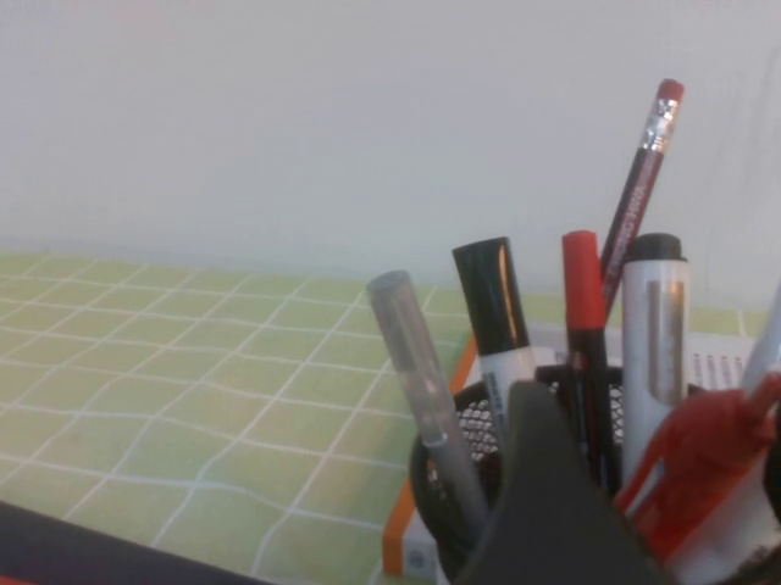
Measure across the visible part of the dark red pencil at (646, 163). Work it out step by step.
Actual size ≈ 6.0 cm
Opposite edges: (604, 288), (675, 80)
Size in the image = √((675 - 604)² + (288 - 80)²) = 220 px
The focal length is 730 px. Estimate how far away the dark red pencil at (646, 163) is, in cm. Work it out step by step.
Distance = focal length · actual size / size in the image = 730 · 6.0 / 220 = 19.9 cm
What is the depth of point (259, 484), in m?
0.34
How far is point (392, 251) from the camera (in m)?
0.54
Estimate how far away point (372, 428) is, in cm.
37.4
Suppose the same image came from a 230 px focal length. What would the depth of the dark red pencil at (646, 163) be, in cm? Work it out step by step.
Distance = focal length · actual size / size in the image = 230 · 6.0 / 220 = 6.3 cm
